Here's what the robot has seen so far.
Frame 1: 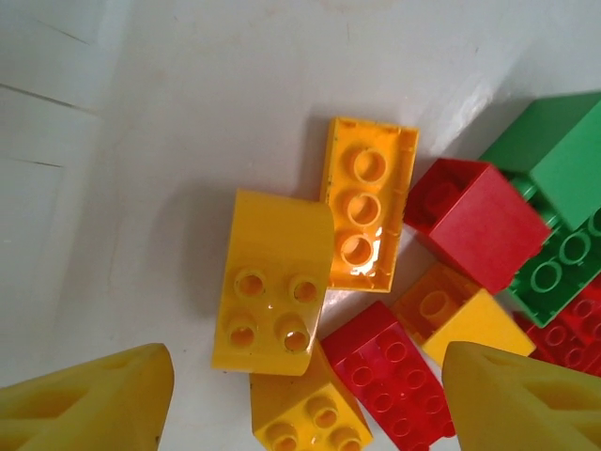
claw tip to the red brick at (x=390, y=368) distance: 6.6 centimetres
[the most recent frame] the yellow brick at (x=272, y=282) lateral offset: left: 1.0 centimetres
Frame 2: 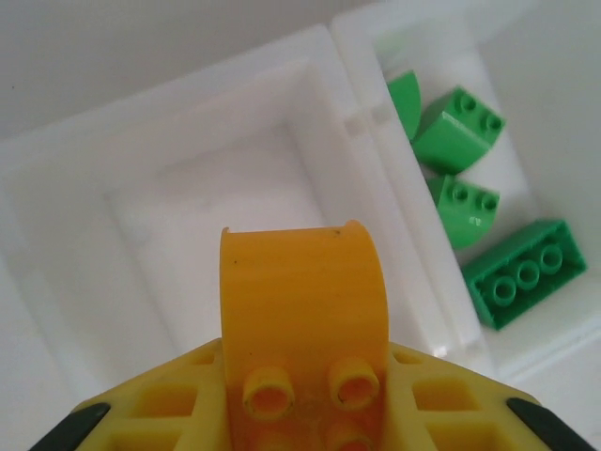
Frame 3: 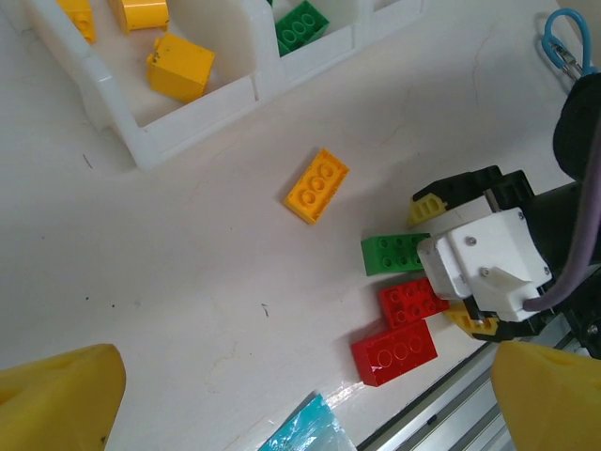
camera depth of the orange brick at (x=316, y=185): 31.5 centimetres
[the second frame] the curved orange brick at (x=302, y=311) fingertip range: 3.1 centimetres
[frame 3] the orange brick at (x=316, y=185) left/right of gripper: right
